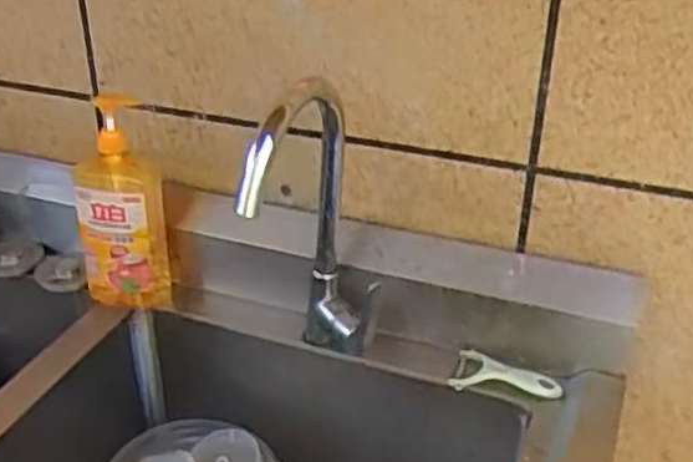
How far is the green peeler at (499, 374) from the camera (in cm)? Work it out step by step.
Opposite edges: (448, 379), (563, 391)
Real size: about 13.1 cm
Size in the image = sqrt((563 - 448)^2 + (391 - 379)^2) = 116 px
Focal length: about 850 px
Depth = focal length * real size / size in the image = 850 * 13.1 / 116 = 96.0 cm
